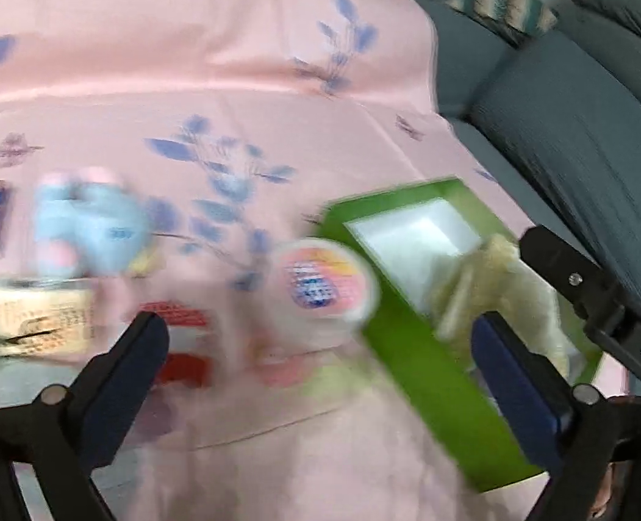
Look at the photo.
Of the two, the spot at (246, 344) and the pale blue plush toy at (91, 226), the one nearest the camera is the pale blue plush toy at (91, 226).
The scene depth at the round tub at (322, 288) is 207 mm.
Between the pale blue plush toy at (91, 226) and the spot at (241, 183), the distance is 184 mm.
From where the picture was taken, the spot at (240, 429) is about 241 mm away.
The 3D distance between the spot at (364, 486) and the spot at (246, 344) comes to 142 mm.
The scene depth at the spot at (364, 486) is 238 mm.
